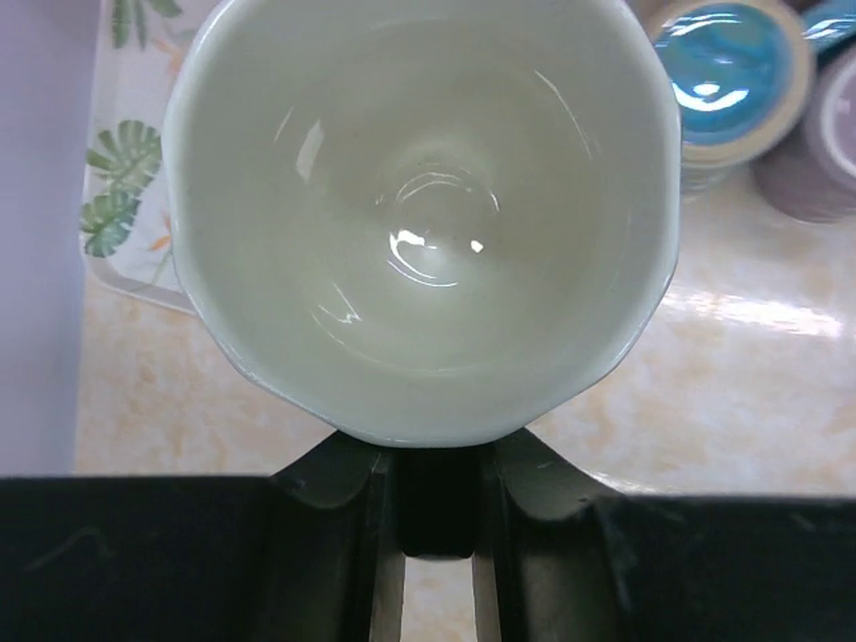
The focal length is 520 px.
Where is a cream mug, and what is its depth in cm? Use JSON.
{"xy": [423, 190], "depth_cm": 11.4}
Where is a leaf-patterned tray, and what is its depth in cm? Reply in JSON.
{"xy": [143, 34], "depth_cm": 46.6}
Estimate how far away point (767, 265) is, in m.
0.34
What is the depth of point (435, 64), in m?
0.10
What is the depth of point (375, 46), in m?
0.09
